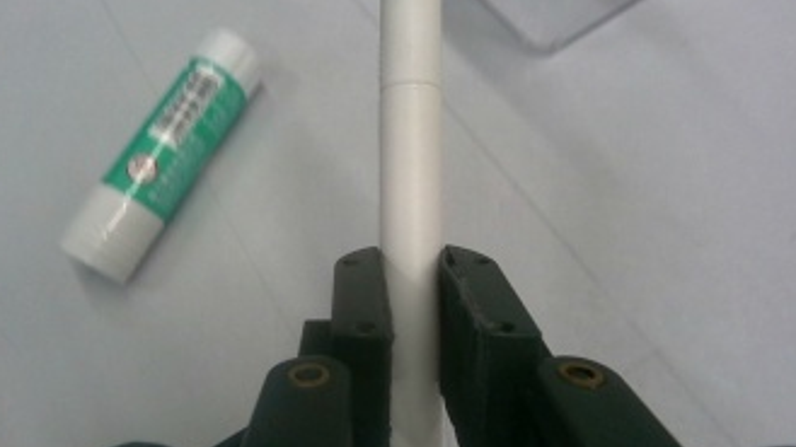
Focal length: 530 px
(1) If a robot asked for the leftmost of the white stick located at (x=410, y=18) and the glue stick located at (x=129, y=209) picked the white stick located at (x=410, y=18), did it make a mistake?
Solution: Yes
(2) Using top-left origin pixel coordinates, which of the glue stick located at (x=129, y=209) or the white stick located at (x=410, y=18) has the maximum vertical coordinate?
Solution: The glue stick
(3) If the two objects were slid sideways until they lined up along the camera's line of sight, which would block the other from view, the glue stick located at (x=129, y=209) or the white stick located at (x=410, y=18)?
Solution: The white stick
(4) If this image had been mistakenly mirrored left-to-right, on which side of the glue stick located at (x=129, y=209) would the white stick located at (x=410, y=18) appear, left or right?
Solution: Left
